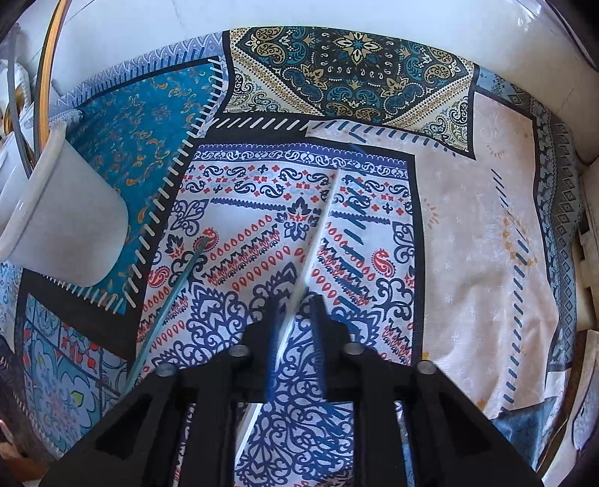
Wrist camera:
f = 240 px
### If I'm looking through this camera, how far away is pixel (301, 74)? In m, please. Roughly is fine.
0.18 m

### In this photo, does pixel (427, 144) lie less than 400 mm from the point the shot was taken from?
yep

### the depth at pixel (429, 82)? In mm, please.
159 mm

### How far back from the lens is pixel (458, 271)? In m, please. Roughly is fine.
0.13 m

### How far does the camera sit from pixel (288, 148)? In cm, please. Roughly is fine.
16 cm

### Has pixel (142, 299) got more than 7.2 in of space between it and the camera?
nope

